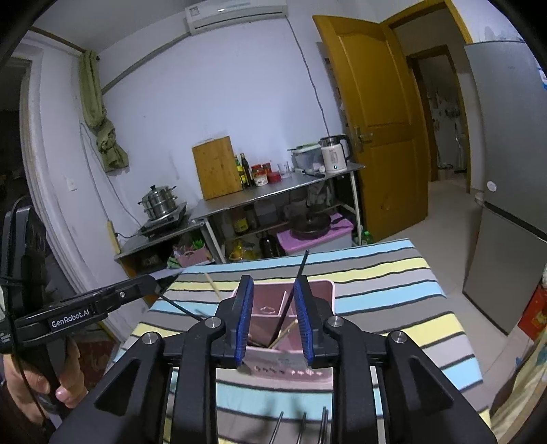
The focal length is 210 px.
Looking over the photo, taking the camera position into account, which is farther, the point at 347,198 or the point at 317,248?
the point at 347,198

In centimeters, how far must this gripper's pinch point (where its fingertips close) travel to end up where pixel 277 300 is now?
19.0

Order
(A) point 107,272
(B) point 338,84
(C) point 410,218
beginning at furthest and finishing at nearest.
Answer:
(C) point 410,218 → (B) point 338,84 → (A) point 107,272

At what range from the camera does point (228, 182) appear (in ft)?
5.097

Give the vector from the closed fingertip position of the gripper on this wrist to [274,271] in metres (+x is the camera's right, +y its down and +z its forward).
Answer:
(0.004, 0.079, 0.445)

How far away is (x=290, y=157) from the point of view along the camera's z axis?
164.1 cm

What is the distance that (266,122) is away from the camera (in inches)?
59.39

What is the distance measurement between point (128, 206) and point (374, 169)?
2030mm

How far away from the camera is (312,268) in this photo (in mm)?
536

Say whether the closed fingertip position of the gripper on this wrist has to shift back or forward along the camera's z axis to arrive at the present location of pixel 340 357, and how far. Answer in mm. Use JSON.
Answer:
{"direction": "back", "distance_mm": 69}

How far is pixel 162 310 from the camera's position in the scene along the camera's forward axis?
50.4 centimetres

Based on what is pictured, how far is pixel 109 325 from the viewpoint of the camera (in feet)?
3.226

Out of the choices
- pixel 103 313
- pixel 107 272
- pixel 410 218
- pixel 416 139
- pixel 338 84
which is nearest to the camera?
pixel 103 313

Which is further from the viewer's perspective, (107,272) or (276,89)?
(276,89)

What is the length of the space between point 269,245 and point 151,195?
0.993 meters

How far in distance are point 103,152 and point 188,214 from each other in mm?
939

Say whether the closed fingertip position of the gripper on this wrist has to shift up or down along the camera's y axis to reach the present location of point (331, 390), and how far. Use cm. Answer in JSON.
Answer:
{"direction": "down", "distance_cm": 20.1}

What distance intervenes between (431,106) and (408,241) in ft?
11.043

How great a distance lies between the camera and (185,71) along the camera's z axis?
48.54 inches

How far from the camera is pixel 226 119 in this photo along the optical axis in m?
1.453

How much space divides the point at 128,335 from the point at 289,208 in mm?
1552

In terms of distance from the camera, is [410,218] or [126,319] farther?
[410,218]

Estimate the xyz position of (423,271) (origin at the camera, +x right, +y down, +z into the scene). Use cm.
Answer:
(34.2, 9.5, 38.1)

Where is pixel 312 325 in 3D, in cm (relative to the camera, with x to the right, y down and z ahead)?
(1.6, 3.8, 7.7)

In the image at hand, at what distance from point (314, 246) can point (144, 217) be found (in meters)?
1.414

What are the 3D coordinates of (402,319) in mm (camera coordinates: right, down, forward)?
(232, 160, 296)

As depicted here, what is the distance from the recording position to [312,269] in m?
0.534
